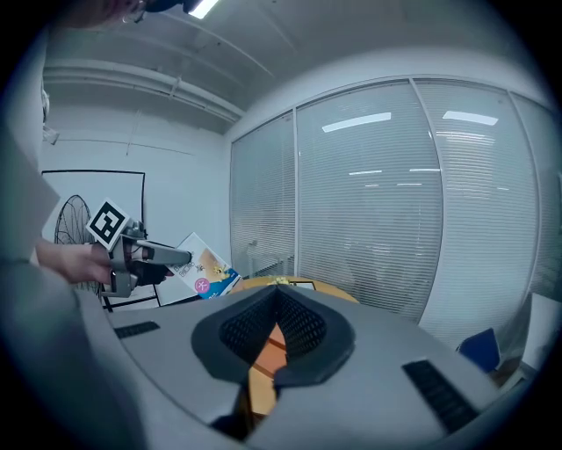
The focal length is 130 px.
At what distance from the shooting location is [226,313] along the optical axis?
6.2 centimetres

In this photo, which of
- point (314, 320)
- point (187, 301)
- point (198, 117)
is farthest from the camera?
point (198, 117)

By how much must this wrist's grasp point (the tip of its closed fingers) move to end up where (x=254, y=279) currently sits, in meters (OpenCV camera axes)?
(-0.220, 0.428, 0.959)

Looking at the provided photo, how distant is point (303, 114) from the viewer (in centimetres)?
109.2

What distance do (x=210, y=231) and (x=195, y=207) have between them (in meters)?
0.388

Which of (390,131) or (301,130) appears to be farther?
(301,130)

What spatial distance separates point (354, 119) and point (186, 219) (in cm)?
210.9

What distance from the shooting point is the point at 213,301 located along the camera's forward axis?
0.072 metres

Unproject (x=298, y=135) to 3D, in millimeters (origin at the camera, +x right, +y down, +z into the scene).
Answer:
(165, -833, 1140)

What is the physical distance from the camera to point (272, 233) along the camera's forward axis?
4.526 feet

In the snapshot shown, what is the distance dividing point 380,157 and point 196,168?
2128mm

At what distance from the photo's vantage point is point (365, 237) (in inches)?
33.88

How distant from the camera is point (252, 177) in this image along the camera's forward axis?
1552mm

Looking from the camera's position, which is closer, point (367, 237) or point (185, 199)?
point (367, 237)

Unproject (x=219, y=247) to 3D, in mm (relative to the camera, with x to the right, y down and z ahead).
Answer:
(-904, 366, 1823)

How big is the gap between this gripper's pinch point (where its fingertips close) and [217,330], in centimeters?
6.3

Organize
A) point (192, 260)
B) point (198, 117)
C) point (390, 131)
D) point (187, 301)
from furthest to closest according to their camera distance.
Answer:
point (198, 117), point (187, 301), point (390, 131), point (192, 260)

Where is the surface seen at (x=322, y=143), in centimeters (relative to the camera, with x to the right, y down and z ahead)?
(35.7, -67.3, 101.2)

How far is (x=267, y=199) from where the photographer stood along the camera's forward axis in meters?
1.414

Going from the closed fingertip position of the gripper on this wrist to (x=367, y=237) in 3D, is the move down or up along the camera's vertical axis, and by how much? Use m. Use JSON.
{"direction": "down", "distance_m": 0.057}

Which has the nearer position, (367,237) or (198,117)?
(367,237)

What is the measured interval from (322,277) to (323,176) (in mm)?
849

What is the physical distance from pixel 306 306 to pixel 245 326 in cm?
3.9

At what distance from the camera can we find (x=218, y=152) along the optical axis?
187.1 cm

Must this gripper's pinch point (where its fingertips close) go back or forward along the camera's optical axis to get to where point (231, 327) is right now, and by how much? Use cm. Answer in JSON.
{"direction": "back", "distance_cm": 4.9}

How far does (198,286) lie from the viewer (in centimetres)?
22.3

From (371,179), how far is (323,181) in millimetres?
371
